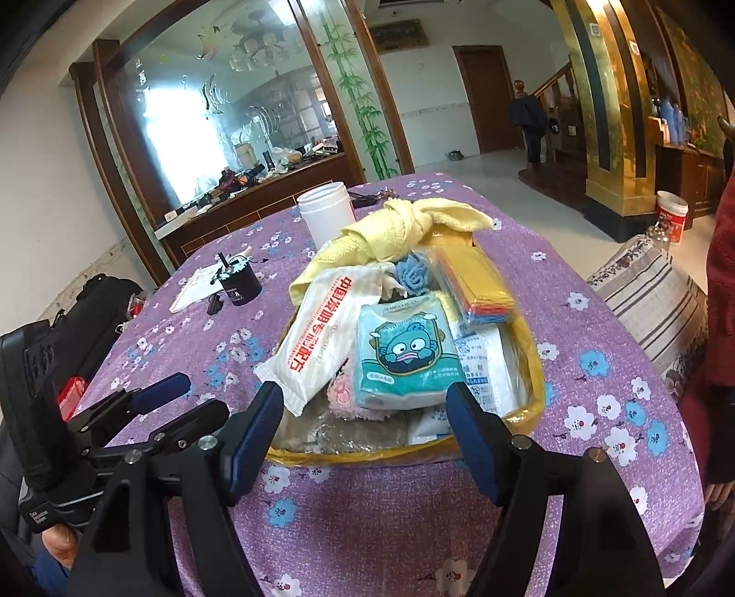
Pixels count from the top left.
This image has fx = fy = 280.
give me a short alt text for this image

Gripper facing a basket of household items

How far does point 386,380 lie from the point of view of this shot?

5.4 in.

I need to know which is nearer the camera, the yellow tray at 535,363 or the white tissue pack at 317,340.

The yellow tray.

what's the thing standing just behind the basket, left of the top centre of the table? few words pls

A white plastic tub

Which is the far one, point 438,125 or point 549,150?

Point 438,125.

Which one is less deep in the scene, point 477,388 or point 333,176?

Point 477,388.

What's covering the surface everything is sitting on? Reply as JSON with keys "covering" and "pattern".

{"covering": "purple tablecloth", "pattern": "white and blue flowers"}

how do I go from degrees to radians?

Multiply the degrees by pi and divide by 180.

